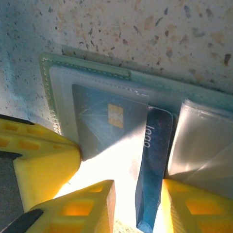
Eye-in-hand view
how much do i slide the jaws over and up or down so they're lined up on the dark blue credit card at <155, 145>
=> 0.8 centimeters right, 2.4 centimeters up
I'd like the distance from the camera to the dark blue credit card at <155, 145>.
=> about 8.5 centimeters
